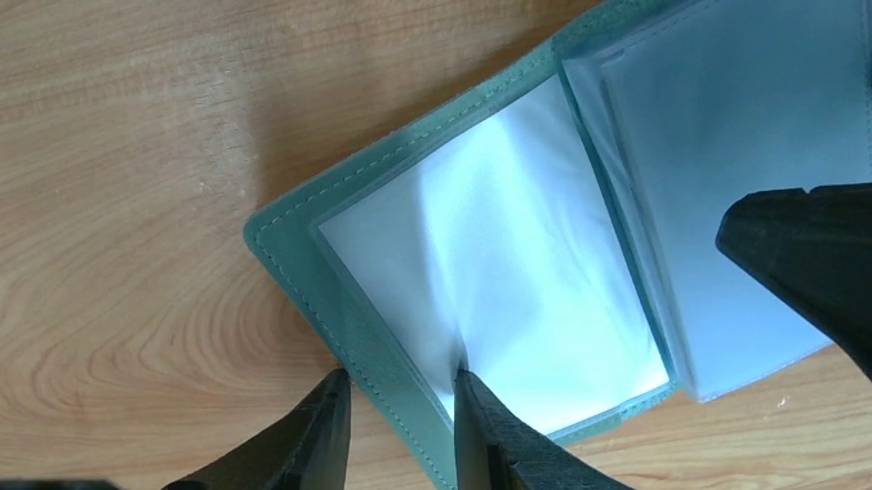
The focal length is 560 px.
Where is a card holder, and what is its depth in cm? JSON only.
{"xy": [497, 248], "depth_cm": 13.2}
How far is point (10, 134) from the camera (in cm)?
11.6
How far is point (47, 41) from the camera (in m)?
0.109
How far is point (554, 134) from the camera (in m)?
0.122
